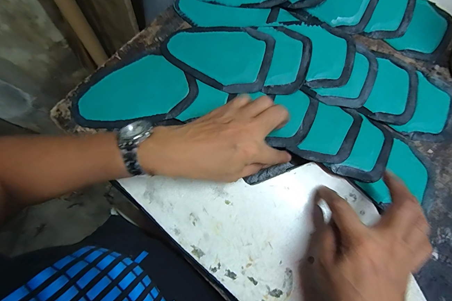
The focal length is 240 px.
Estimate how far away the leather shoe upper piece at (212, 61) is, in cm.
35.4
